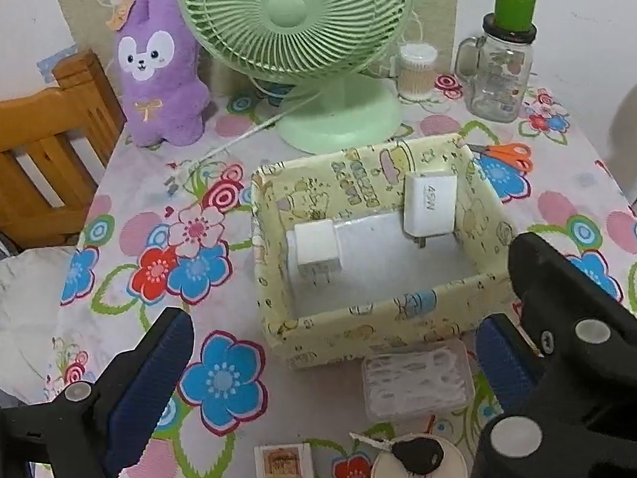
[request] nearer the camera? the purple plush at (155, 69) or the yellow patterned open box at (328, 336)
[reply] yellow patterned open box
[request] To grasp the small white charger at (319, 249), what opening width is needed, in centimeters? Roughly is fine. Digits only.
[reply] 4
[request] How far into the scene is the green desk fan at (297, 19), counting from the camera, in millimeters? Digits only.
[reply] 299
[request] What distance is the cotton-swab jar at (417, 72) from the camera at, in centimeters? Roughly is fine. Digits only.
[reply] 51
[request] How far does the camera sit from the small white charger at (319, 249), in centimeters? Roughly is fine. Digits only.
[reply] 35
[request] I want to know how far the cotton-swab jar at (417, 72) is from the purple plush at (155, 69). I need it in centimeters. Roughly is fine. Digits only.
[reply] 35
